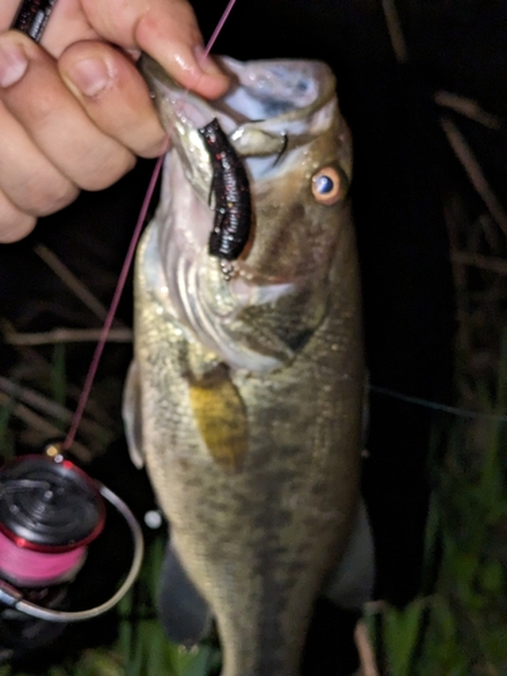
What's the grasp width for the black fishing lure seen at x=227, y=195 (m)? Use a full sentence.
The real-world width of the black fishing lure seen at x=227, y=195 is close to 0.011m.

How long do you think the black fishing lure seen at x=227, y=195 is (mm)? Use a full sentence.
The actual length of the black fishing lure seen at x=227, y=195 is close to 43mm.

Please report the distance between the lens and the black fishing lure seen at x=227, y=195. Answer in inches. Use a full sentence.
From the lens, the black fishing lure seen at x=227, y=195 is about 11.7in away.

